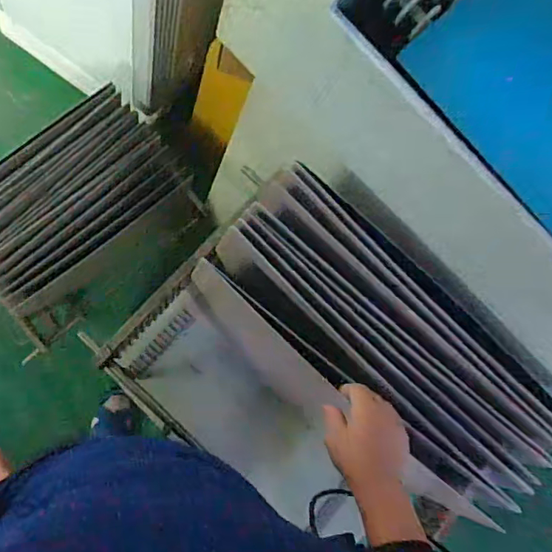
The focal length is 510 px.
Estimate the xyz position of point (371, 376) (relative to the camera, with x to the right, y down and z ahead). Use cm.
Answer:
(12.2, 13.5, 70.2)

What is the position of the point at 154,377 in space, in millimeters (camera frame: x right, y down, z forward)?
(-240, 203, 981)

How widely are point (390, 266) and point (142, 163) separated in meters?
0.801

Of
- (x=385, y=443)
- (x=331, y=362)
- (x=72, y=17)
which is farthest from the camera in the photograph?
(x=72, y=17)

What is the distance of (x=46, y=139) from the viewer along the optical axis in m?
1.190

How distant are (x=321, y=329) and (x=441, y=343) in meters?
0.174

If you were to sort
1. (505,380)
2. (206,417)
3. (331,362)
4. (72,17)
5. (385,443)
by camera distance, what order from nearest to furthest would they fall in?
1. (385,443)
2. (331,362)
3. (505,380)
4. (206,417)
5. (72,17)

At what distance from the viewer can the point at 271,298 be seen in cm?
72.0

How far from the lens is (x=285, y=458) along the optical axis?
943 millimetres

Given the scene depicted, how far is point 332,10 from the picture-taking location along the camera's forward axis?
24.75 inches

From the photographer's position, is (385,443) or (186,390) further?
(186,390)

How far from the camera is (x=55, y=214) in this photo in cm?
122.3

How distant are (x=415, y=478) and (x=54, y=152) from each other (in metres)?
1.042

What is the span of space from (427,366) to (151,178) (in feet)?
2.907

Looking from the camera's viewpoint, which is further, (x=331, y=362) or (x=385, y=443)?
(x=331, y=362)

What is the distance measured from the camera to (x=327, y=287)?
719 mm

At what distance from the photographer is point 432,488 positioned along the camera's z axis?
84.9cm

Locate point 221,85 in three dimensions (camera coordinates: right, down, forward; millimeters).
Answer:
(-129, -427, 1187)

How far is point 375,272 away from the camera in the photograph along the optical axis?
73.3 centimetres

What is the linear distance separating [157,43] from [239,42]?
0.583 m

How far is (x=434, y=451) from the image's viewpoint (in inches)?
28.61

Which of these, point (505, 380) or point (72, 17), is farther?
point (72, 17)

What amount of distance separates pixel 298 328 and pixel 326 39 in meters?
0.362
